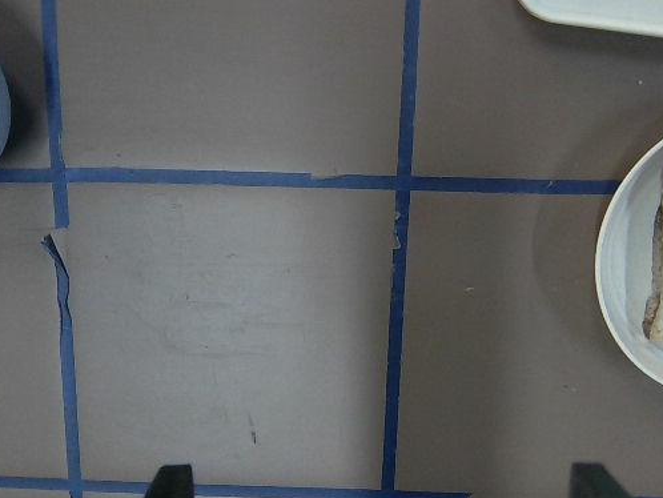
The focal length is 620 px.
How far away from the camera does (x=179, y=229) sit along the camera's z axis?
1.424ft

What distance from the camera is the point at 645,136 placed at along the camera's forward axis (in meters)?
0.42

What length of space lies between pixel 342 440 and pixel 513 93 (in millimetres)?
275

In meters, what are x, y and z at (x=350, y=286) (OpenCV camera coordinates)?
(0.014, 0.027, 0.440)

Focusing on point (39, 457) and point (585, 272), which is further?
point (39, 457)

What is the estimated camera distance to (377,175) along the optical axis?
1.397 ft

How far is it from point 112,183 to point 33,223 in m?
0.06

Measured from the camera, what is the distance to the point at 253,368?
0.45 m

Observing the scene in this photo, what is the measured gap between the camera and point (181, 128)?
42.2cm

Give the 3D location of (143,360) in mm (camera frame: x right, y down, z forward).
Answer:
(-138, 82, 451)

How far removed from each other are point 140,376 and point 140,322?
41mm

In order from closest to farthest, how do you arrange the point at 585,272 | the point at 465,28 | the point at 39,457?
the point at 465,28 < the point at 585,272 < the point at 39,457

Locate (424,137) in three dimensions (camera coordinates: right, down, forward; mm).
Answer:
(63, -75, 421)

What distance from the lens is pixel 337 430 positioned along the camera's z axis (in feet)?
1.50

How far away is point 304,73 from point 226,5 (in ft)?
0.22

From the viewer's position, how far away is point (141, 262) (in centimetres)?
43.8

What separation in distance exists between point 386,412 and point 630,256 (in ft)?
0.67

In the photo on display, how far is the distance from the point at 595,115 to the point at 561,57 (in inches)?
1.77

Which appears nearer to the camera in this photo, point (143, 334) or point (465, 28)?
point (465, 28)

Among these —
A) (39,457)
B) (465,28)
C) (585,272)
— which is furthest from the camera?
(39,457)

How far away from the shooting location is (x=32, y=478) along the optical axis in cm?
46.8

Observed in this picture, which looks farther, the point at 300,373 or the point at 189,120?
the point at 300,373

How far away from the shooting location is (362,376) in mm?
451
